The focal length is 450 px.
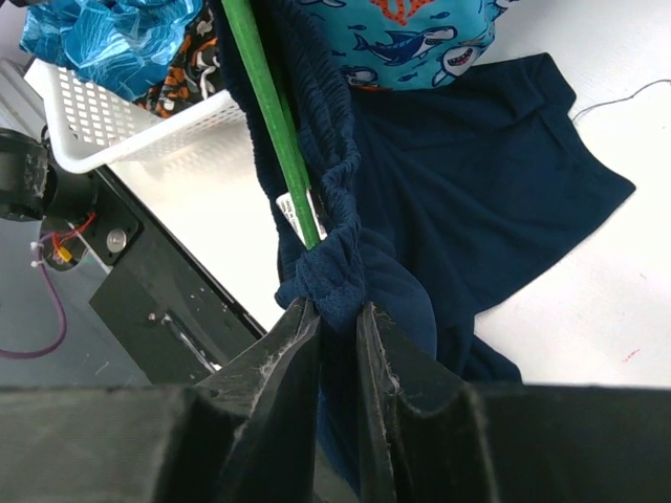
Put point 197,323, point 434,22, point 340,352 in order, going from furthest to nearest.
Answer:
1. point 197,323
2. point 434,22
3. point 340,352

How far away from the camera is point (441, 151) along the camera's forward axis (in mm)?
422

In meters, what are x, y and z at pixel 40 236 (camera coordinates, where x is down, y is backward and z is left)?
(-0.021, -0.615, 0.397)

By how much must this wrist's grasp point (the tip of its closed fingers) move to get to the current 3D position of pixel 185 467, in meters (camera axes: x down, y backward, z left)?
(-0.001, 0.115, 0.013)

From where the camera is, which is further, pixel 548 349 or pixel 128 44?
pixel 128 44

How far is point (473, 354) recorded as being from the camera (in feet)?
1.255

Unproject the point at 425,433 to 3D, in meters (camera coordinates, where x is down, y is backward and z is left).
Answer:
(0.019, -0.047, -0.009)

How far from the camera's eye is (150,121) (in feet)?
1.823

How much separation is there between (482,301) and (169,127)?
330mm

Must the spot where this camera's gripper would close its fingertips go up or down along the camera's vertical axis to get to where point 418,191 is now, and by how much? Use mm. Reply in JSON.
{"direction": "up", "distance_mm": 73}

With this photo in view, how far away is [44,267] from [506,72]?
0.609 metres

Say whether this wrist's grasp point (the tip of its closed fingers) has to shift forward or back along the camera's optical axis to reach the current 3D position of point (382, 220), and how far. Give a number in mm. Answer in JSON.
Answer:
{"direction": "forward", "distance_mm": 269}

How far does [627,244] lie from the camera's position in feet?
1.218

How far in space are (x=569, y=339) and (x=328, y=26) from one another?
0.320m

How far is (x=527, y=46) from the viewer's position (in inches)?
16.29

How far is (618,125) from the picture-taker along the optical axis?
1.252ft

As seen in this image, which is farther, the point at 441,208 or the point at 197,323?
the point at 197,323

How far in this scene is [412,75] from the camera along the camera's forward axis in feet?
1.322

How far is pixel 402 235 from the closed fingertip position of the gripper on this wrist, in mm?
270

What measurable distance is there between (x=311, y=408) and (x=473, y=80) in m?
0.388

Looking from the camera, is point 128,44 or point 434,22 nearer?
point 434,22

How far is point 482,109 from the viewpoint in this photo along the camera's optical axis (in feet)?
1.338

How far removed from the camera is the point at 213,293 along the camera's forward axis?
0.513m

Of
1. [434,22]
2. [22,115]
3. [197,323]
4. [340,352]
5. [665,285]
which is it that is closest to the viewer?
[340,352]

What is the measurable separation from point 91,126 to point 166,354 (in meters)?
0.274

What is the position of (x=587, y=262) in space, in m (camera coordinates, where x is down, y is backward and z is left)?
(0.009, -0.381, -0.217)

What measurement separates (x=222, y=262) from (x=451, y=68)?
31.0 cm
